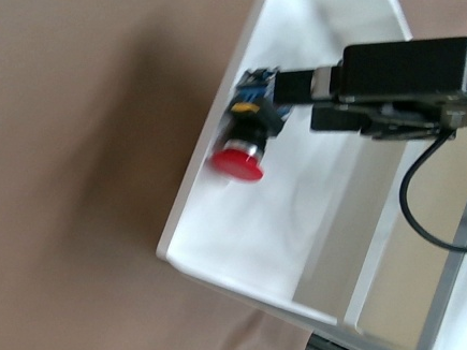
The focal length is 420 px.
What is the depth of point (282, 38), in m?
0.329
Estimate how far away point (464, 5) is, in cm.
98.7
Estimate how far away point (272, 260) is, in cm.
40.3
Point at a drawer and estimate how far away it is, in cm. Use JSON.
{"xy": [292, 212], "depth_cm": 41.0}
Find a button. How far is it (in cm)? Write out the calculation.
Pixel: (244, 137)
Endpoints: (229, 176), (276, 69)
Apparent size = sqrt((276 - 229)**2 + (176 - 69)**2) = 117 px
True size ~ 8.4 cm
Distance from the camera = focal length * true size / apparent size = 420 * 8.4 / 117 = 30.2 cm
